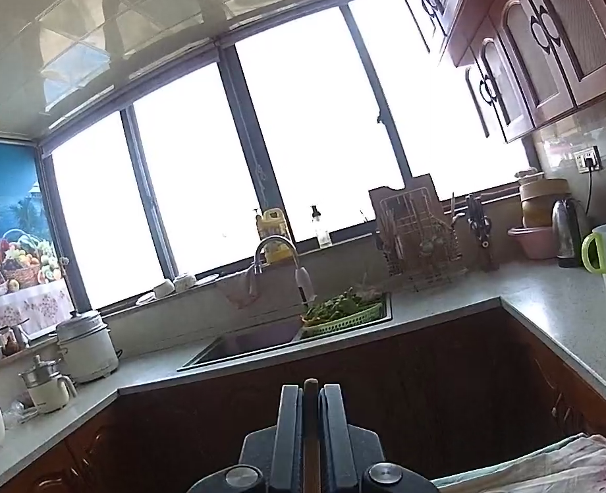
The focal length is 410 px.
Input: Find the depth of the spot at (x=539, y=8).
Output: I'd say 763 millimeters.
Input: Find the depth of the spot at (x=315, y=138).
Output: I'd say 1961 millimeters.
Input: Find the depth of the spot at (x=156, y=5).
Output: I'd say 1484 millimeters.
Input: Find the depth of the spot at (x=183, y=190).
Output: I'd say 2120 millimeters.
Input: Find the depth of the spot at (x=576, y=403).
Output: I'd say 622 millimeters.
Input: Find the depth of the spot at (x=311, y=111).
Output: I'd say 1959 millimeters.
